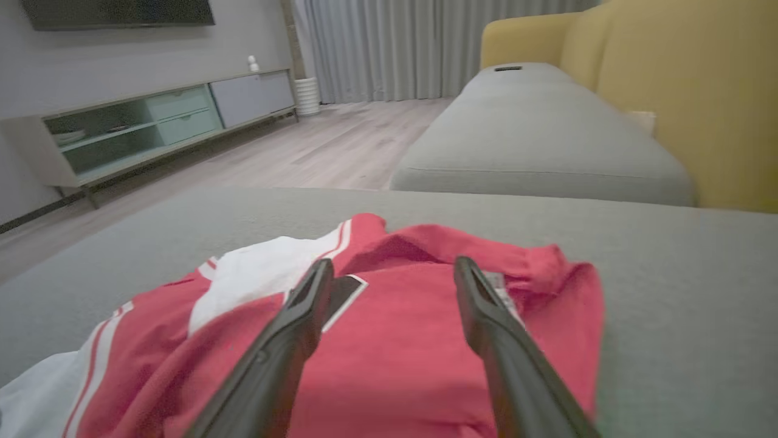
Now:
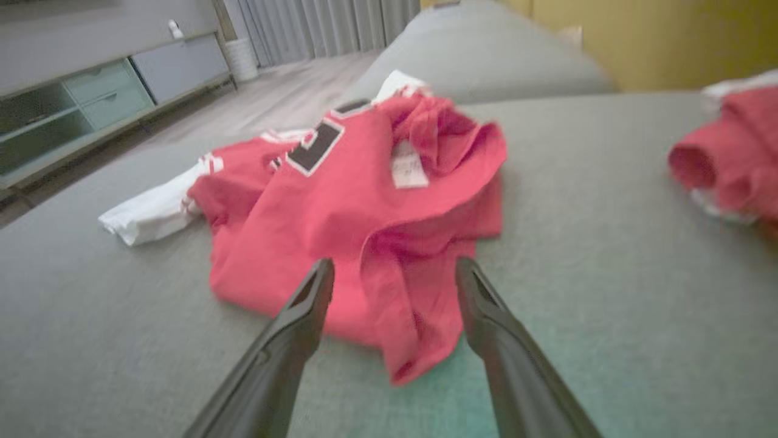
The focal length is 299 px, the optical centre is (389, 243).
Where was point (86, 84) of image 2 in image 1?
[166, 103]
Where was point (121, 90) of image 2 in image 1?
[196, 112]
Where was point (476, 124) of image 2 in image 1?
[566, 259]
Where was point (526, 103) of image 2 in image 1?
[608, 214]
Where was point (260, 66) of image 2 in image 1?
[322, 103]
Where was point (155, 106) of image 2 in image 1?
[223, 129]
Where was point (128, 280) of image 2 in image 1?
hidden
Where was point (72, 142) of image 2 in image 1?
[144, 152]
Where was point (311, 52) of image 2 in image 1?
[370, 95]
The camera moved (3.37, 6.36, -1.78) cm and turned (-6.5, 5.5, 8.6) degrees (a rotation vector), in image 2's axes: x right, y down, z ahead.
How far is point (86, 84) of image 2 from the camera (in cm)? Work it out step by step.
Same point in image 1: (166, 103)
Lens distortion: too large to triangulate
Depth by eye ~ 160.1 cm
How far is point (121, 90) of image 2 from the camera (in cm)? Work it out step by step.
Same point in image 1: (196, 112)
Lens distortion: too large to triangulate
Depth by eye ~ 178.9 cm
